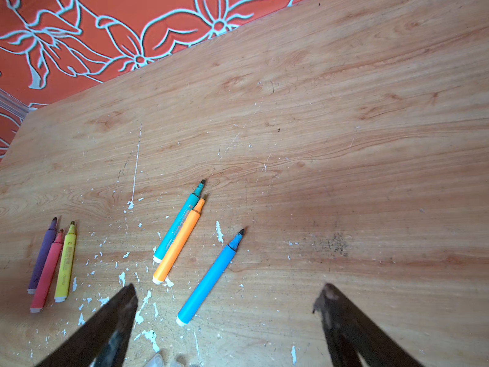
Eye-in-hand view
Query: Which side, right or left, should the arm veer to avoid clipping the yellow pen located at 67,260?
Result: right
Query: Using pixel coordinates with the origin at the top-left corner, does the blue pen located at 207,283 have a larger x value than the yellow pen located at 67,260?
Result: yes
